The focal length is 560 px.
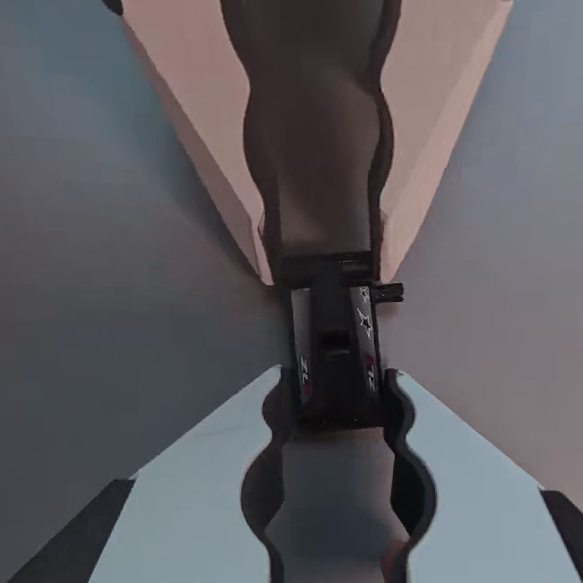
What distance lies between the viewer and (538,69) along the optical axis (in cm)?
17.3

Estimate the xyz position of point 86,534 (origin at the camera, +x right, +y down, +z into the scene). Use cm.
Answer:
(-3.0, 3.7, 8.1)

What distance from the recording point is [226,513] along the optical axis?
0.274 ft

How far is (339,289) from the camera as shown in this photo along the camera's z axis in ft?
0.494

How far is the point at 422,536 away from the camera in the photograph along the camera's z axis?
0.252 ft

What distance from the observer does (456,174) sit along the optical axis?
0.167m

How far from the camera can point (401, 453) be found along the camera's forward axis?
0.322ft

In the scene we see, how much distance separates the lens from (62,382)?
158mm

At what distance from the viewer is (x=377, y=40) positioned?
0.125 metres

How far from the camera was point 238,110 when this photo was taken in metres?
0.127
